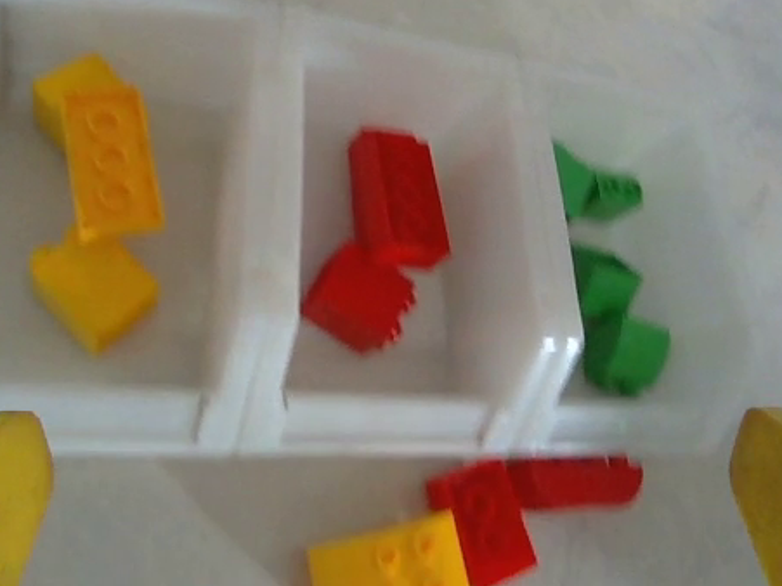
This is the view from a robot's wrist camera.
(1) Would you need to subtract from the long red brick at (576, 481)'s x-coordinate to reach the centre's x?
Solution: Yes.
(2) To set a cup at the far right of the pair in the image, next to which object should it go, the long red brick at (576, 481) or the yellow brick at (387, 566)?
Solution: The long red brick.
